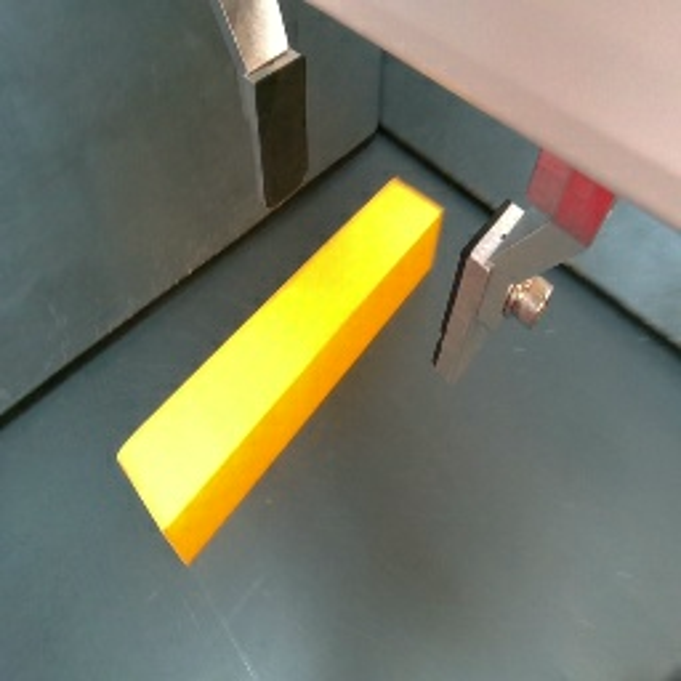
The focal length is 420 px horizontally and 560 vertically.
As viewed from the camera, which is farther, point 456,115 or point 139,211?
point 456,115

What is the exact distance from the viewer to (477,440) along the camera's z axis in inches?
8.72

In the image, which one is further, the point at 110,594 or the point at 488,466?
the point at 488,466

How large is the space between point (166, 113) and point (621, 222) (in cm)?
28.0

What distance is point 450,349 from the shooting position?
0.435 feet

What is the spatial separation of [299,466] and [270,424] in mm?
29

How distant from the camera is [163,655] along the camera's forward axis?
0.572ft

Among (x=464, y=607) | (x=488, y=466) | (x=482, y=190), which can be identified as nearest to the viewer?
(x=464, y=607)

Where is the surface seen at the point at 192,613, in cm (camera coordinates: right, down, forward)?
(-6.2, 8.9, 18.2)

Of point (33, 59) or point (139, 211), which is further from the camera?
point (139, 211)

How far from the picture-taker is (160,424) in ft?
0.605

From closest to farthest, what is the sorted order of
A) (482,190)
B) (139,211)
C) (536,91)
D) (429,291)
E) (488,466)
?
(536,91) < (488,466) < (139,211) < (429,291) < (482,190)

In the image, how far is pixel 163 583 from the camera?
187mm

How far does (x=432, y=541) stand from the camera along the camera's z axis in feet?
0.648

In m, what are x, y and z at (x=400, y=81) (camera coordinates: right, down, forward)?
(0.053, -0.154, 0.323)

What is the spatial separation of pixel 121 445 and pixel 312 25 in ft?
0.722

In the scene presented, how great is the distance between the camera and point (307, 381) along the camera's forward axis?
0.207m

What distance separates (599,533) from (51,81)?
306 mm

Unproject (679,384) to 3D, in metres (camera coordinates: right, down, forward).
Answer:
(0.201, 0.018, 0.239)

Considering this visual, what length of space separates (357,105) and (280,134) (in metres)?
0.201

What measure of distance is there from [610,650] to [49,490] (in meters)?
0.266

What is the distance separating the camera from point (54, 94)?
0.642ft

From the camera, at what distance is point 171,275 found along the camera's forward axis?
26.1 centimetres
